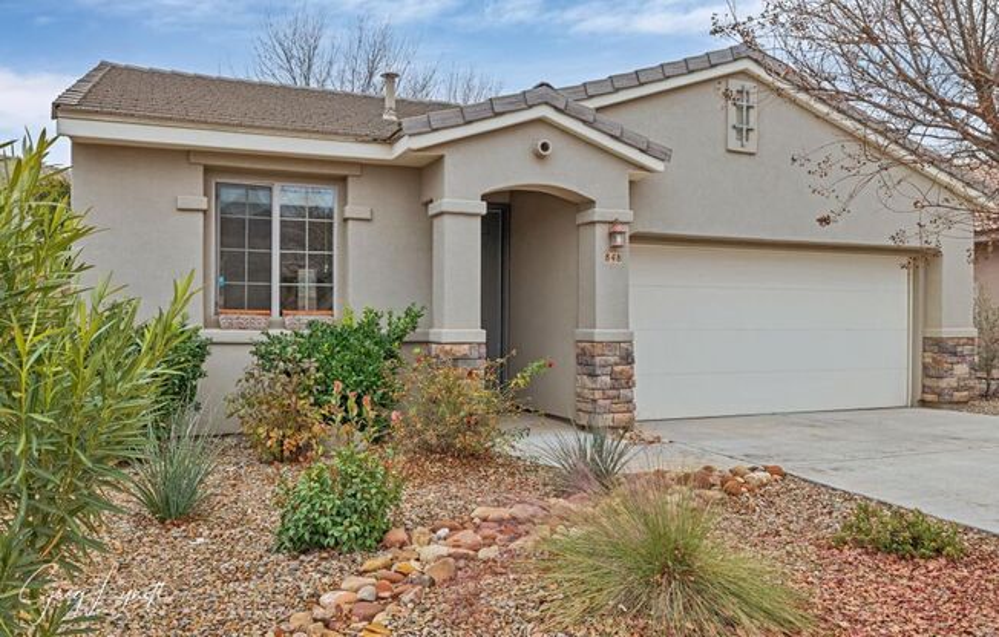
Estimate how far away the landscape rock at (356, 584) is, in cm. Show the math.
Opposite edges: (340, 583), (374, 584)
True span ≈ 17.2 cm
Span in pixels = √((374 − 340)² + (584 − 583)²) = 34 px
Focal length ≈ 790 px
Depth = focal length × true span ÷ span in pixels = 790 × 17.2 ÷ 34 = 399.6 cm
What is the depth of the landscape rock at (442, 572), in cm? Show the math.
Opposite edges: (425, 570), (456, 570)
True span ≈ 16.6 cm
Span in pixels = 456 − 425 = 31 px
Depth = focal length × true span ÷ span in pixels = 790 × 16.6 ÷ 31 = 423.0 cm
